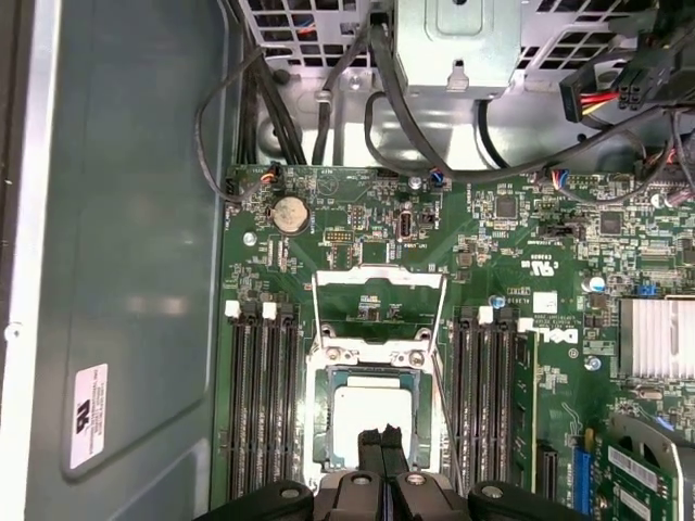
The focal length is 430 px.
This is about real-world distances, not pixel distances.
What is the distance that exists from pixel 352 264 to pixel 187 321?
3.65 inches

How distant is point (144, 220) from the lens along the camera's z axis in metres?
0.17

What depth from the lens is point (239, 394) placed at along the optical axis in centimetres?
24.3

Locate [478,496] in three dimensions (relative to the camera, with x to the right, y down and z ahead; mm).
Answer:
(30, 53, 98)

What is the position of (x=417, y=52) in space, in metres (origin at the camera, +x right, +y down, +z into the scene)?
(0.028, -0.084, 0.167)

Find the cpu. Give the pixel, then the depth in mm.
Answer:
[373,408], 233 mm

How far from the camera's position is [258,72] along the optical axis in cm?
25.8

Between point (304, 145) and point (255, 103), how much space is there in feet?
0.13

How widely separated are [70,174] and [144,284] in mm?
57

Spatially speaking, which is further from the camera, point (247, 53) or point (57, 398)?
point (247, 53)

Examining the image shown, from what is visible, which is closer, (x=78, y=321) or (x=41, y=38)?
(x=41, y=38)

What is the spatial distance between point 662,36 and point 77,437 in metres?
0.25

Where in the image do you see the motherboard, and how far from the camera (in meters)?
(358, 217), 0.248 meters

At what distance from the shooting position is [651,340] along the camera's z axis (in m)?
0.23

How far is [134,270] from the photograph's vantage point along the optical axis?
0.537ft

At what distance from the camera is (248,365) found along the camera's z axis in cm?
24.4

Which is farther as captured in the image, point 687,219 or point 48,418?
point 687,219

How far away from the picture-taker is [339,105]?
0.27 m

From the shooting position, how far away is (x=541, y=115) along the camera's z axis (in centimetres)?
25.9
